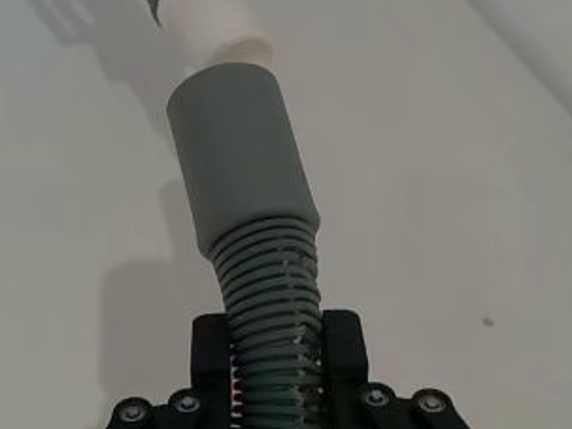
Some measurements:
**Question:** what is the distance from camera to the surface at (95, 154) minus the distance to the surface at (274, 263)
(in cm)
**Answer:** approx. 15.6 centimeters

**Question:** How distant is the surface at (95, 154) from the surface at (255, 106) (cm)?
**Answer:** approx. 16.1 centimeters

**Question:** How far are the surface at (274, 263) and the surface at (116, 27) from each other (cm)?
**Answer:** approx. 24.1 centimeters

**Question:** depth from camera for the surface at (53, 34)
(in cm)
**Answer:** approx. 35.3 centimeters

